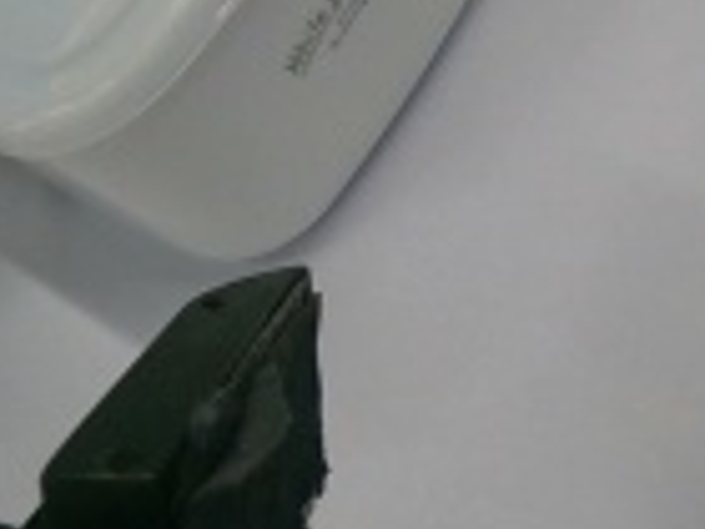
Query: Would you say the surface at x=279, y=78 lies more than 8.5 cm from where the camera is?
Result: Yes
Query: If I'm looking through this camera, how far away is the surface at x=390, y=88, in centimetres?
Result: 23.4
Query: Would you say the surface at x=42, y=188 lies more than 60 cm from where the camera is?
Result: No
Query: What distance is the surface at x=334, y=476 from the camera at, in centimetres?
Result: 21.2
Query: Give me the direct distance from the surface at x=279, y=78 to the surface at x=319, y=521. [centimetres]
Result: 8.3
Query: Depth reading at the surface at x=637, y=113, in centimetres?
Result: 21.1
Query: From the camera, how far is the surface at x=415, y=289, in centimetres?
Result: 22.1
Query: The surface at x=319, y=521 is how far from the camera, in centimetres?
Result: 20.9
